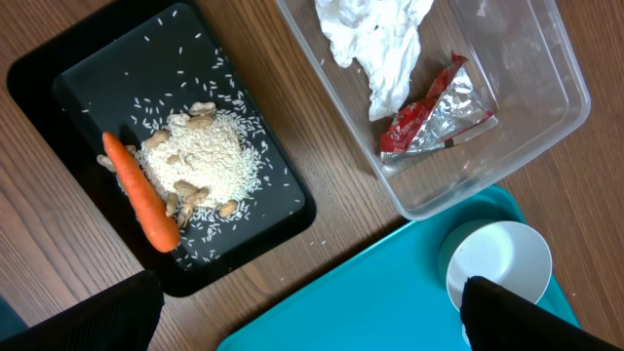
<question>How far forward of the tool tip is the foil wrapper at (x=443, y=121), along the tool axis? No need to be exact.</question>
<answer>235 mm.</answer>
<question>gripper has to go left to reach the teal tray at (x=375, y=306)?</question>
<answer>No.</answer>
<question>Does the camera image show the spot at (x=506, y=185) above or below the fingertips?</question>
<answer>Above.</answer>
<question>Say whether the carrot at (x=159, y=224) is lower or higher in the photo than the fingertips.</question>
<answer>Higher.</answer>
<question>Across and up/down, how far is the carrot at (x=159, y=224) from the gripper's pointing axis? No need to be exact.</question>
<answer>158 mm left and 115 mm down.</answer>
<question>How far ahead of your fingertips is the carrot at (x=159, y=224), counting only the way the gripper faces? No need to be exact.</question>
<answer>198 mm.</answer>
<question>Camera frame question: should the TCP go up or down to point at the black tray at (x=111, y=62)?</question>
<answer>Up.</answer>
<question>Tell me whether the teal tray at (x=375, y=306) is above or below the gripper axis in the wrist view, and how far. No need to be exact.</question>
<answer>244 mm down.</answer>
